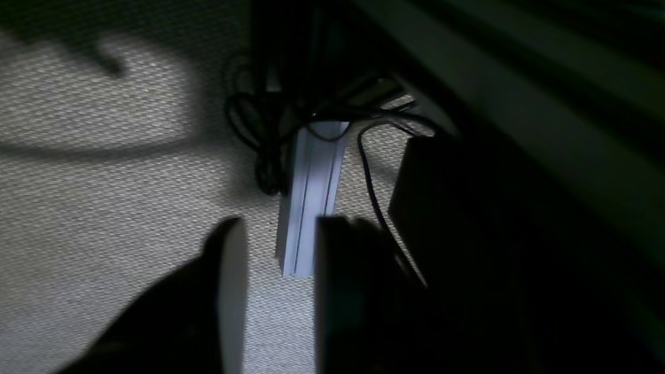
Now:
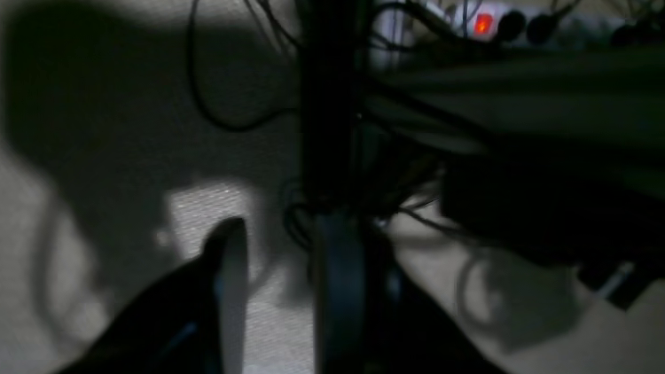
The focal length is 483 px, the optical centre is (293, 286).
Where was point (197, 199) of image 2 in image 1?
[114, 73]
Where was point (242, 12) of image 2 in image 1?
out of view
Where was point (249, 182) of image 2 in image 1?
[182, 54]
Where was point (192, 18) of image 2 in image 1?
out of view
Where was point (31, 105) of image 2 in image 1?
out of view
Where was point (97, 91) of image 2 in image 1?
out of view
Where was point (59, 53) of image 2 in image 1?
out of view
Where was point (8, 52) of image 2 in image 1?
out of view
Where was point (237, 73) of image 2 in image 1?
out of view
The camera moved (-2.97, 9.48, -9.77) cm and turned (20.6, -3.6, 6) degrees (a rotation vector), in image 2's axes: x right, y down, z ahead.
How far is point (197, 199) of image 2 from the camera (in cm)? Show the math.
Match in image 1: (114, 73)
Lens distortion: small
Corrected for the turn = (114, 73) rotated by (-20.6, 3.6, -6) degrees = (150, 277)
Parallax in y = 277 - 199 = 78 px
Pixels from centre = 277 - 286 = -9 px
Depth = (focal length * move down - pixels from centre * move ahead) / parallax = (483 * 9.48 - (-9) * (-9.77)) / 78 = (4578.84 - 87.93) / 78 = 4490.91 / 78 = 57.6 cm
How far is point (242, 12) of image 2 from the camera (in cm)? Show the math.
Match in image 1: out of view, so can't triangulate
Depth ≈ 52.1 cm
